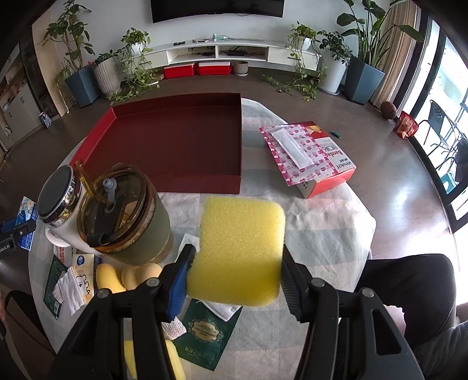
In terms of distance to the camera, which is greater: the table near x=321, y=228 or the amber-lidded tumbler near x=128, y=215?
The table

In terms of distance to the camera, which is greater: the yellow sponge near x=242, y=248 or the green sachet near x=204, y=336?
The green sachet

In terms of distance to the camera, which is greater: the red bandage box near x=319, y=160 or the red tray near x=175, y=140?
The red tray

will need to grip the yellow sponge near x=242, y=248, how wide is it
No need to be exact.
0.05 m

